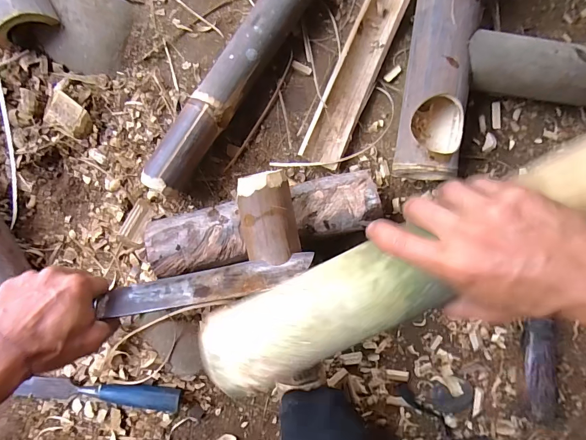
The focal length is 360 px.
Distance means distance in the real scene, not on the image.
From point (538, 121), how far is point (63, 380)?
689mm

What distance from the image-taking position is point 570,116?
49.6cm

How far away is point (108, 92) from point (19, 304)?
0.874 ft

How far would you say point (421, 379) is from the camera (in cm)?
49.4

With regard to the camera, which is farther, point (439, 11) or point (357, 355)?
point (357, 355)

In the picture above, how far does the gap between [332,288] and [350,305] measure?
2.1cm

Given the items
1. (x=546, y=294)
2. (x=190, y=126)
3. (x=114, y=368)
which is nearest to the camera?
(x=546, y=294)

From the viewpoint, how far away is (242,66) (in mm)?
395

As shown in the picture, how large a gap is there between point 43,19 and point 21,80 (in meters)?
0.083

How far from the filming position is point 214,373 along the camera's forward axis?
29.1 cm

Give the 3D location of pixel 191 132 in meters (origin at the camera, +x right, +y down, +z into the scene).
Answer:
(-0.113, -0.097, 0.387)

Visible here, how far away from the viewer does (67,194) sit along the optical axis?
43.3 cm

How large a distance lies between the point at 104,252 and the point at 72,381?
169 mm

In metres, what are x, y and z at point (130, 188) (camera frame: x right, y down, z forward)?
(-0.206, -0.040, 0.433)

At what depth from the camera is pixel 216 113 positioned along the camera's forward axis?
392 mm

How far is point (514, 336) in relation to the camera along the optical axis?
0.513 m

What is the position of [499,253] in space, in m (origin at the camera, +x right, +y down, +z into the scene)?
(0.132, 0.022, 0.244)

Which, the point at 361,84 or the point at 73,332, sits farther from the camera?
the point at 361,84

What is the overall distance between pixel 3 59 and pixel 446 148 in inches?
21.39

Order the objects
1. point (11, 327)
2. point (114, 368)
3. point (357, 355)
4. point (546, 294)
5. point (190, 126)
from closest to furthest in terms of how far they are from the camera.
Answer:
1. point (546, 294)
2. point (11, 327)
3. point (190, 126)
4. point (114, 368)
5. point (357, 355)

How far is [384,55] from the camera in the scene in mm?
447

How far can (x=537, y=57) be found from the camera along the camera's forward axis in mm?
418

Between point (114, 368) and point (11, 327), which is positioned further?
point (114, 368)
